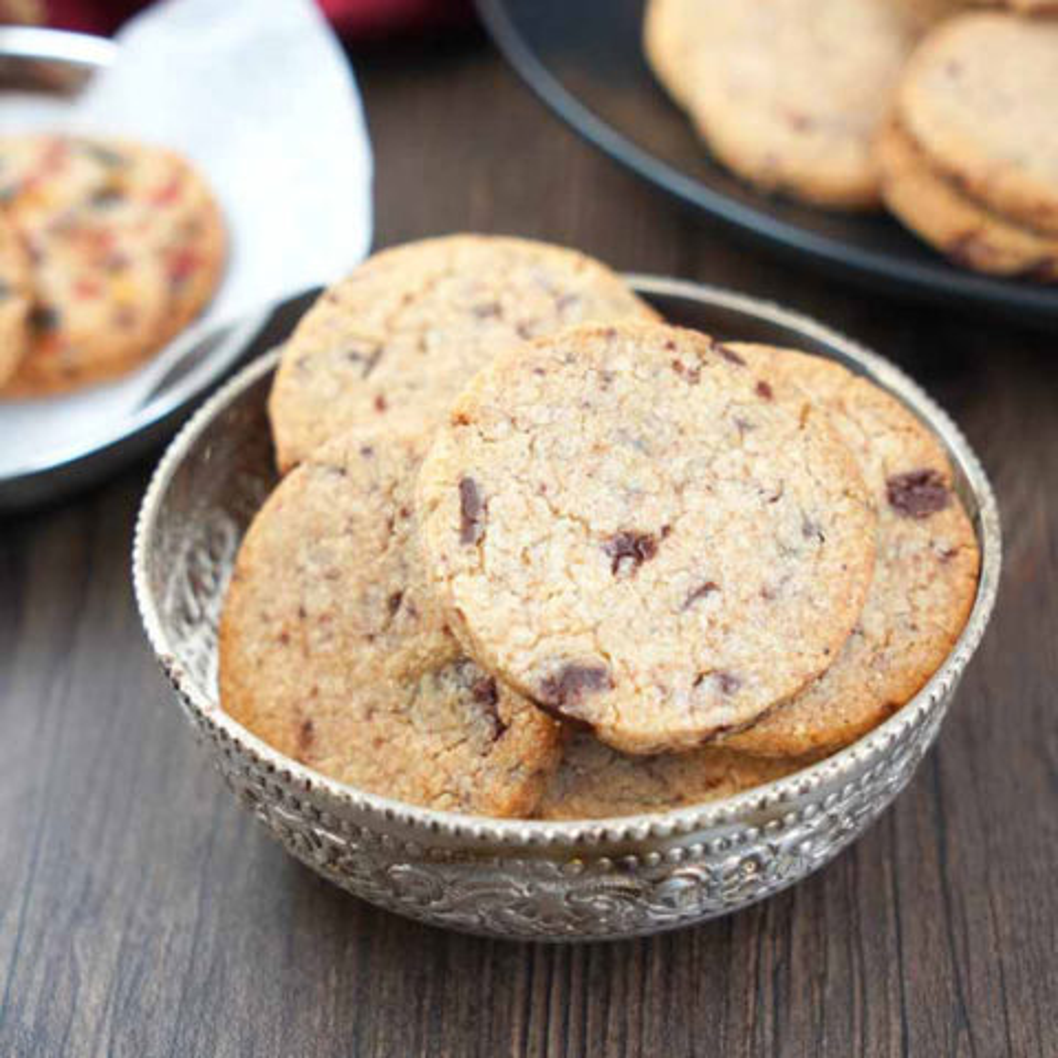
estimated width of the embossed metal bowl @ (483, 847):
4.5 in
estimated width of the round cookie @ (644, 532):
2.6 in
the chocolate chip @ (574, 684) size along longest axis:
0.4 in
